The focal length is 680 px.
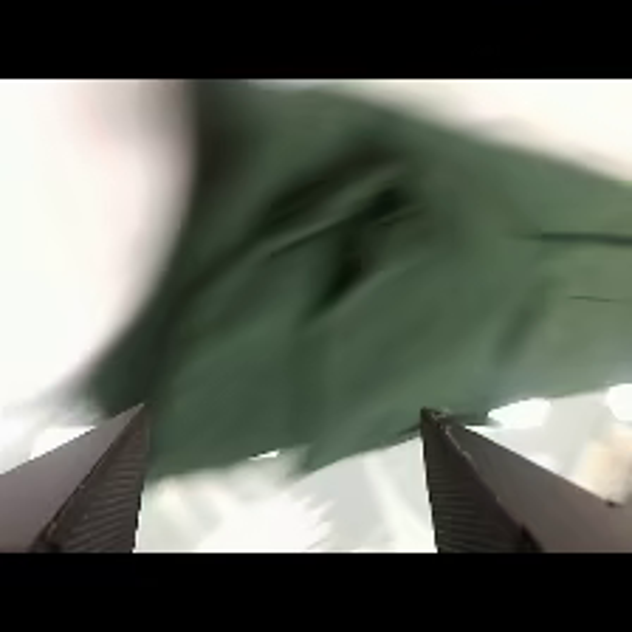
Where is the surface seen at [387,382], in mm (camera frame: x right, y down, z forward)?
(52, 31, 378)

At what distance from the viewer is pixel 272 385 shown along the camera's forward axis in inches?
12.58

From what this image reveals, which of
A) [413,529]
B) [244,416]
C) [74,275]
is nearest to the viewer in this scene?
[74,275]

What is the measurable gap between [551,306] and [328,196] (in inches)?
9.38

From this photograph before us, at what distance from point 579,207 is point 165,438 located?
0.961 feet

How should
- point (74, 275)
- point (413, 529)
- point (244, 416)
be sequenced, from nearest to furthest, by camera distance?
point (74, 275) → point (244, 416) → point (413, 529)

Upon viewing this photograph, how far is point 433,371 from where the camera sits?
40.2cm

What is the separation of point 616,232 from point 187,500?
0.343m

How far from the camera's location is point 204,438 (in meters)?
0.308

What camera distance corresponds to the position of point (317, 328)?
1.052 ft

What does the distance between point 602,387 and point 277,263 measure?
1.345 feet

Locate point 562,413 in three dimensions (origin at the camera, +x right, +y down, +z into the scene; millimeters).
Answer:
(219, 71, 555)

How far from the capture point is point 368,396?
0.372 meters

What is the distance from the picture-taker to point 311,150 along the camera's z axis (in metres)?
0.269

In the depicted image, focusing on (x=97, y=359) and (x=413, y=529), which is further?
(x=413, y=529)

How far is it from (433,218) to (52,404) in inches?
7.81

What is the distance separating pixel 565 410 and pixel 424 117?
0.343 m

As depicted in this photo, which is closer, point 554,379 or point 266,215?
point 266,215

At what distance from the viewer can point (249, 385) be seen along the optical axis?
12.19 inches

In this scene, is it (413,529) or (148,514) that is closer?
(148,514)

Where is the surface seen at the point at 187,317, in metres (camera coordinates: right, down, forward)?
(-0.042, -0.004, 0.268)

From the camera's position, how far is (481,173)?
1.126 feet

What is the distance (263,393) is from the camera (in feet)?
1.045
